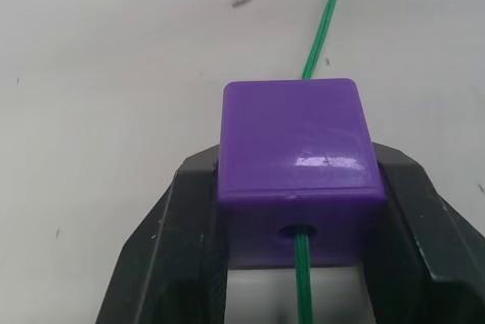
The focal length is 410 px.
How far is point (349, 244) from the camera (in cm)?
8.2
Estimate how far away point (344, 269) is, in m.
0.090
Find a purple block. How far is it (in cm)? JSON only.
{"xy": [297, 159], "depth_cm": 7.6}
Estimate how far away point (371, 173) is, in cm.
7.3
